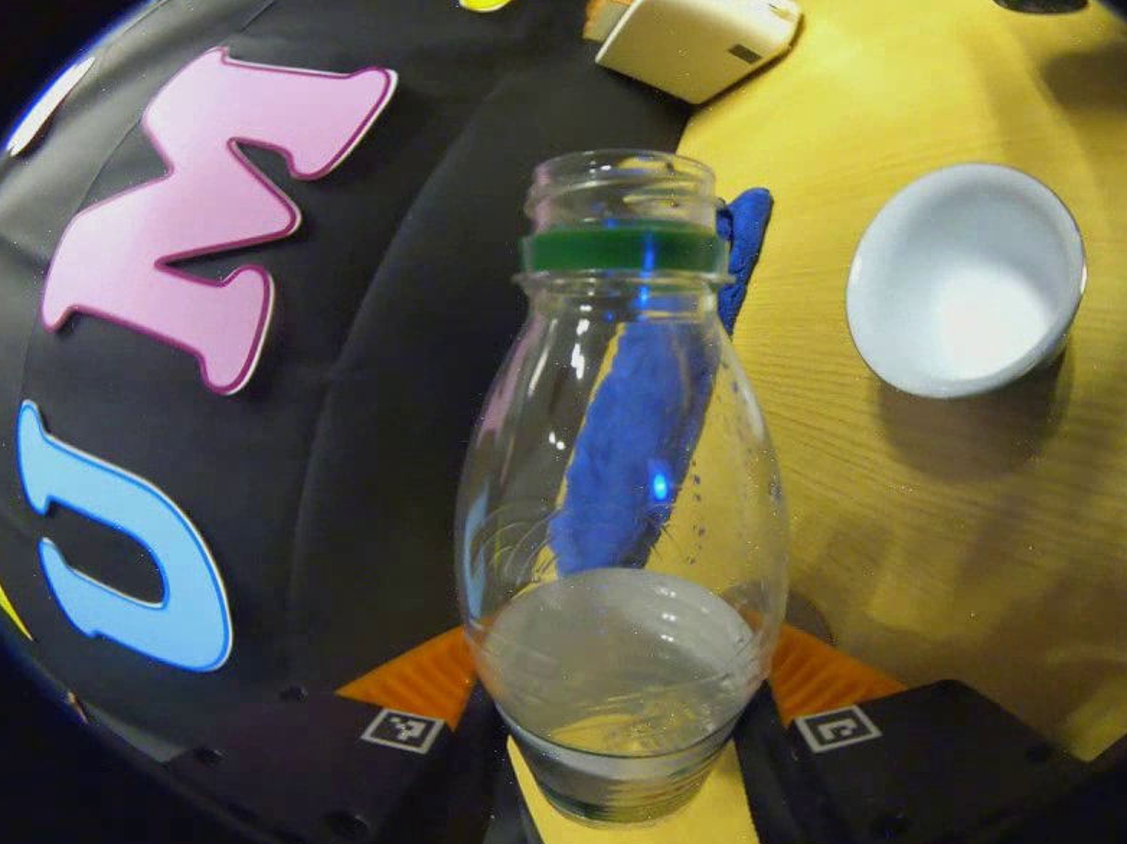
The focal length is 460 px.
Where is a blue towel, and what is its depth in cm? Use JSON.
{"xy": [637, 440], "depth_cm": 6.8}
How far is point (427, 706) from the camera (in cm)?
7.0
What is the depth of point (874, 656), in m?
0.123
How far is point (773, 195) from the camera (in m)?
0.260
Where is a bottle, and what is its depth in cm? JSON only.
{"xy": [617, 512], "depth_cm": 6.8}
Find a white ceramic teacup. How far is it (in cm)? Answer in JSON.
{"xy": [970, 271], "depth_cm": 12.3}
